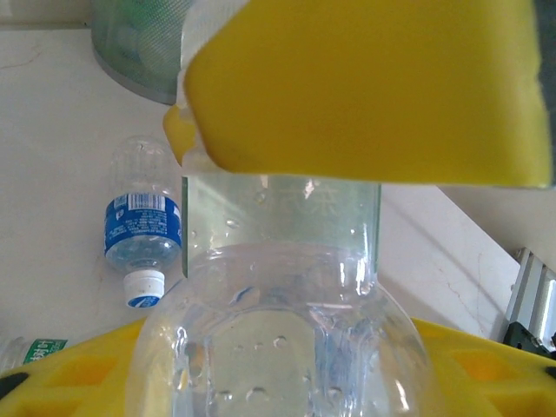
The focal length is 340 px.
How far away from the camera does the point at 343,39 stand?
0.122 ft

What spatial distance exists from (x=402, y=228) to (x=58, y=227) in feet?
1.439

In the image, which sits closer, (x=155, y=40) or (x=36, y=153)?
(x=36, y=153)

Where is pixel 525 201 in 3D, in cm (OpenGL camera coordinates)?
(44.2, 1.2, -60.6)

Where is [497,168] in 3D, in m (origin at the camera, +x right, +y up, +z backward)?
(0.023, 0.004, -0.036)

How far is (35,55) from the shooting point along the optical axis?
41.8cm

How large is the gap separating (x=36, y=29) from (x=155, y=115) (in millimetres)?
197

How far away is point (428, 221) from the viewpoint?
1.812ft

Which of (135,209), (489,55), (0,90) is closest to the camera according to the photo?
(489,55)

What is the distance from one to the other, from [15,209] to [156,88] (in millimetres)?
225

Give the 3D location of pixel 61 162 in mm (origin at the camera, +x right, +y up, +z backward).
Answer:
(-223, 47, -348)

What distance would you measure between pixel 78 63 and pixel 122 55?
2.79 inches

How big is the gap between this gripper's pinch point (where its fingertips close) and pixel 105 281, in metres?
0.257

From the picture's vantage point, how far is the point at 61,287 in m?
0.281

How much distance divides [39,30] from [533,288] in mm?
833

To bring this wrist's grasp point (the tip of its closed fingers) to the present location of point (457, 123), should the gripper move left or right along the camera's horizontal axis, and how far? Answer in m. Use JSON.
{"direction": "right", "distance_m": 0.018}

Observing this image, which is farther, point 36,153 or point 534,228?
point 534,228

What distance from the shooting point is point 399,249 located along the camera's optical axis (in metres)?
0.483

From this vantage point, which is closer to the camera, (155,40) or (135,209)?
(135,209)

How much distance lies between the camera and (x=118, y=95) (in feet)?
1.434

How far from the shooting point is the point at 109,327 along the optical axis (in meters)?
0.278

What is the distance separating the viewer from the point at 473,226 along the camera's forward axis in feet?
1.980

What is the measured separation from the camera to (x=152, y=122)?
0.432 m

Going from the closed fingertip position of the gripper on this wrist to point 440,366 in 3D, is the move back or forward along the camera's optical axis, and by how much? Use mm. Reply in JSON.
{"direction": "back", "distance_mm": 27}

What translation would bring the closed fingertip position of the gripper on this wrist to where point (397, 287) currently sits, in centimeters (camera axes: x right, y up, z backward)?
(15.1, -6.7, -34.3)

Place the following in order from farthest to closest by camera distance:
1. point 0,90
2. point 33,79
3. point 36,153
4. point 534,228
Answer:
point 534,228 > point 33,79 > point 0,90 > point 36,153

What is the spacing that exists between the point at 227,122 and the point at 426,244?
0.528 m
